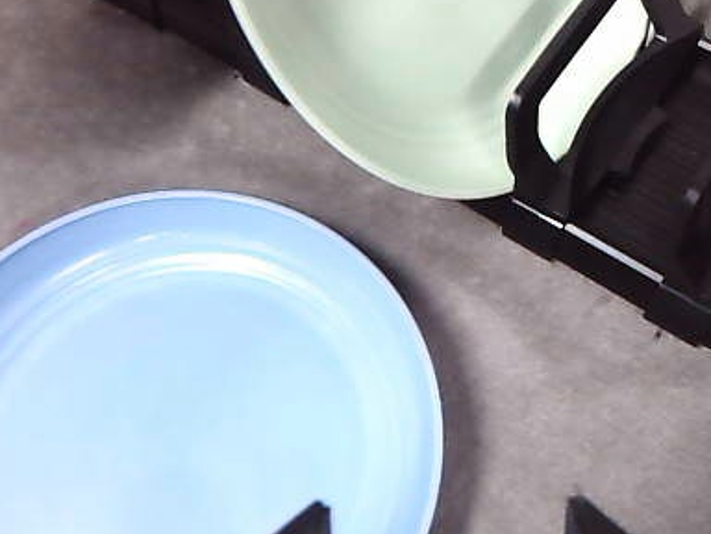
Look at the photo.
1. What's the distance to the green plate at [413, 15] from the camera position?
Looks like 31.0 centimetres.
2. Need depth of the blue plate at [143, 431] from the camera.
It's about 31.6 centimetres away.
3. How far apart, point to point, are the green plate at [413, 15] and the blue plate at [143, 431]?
It comes to 18.2 centimetres.
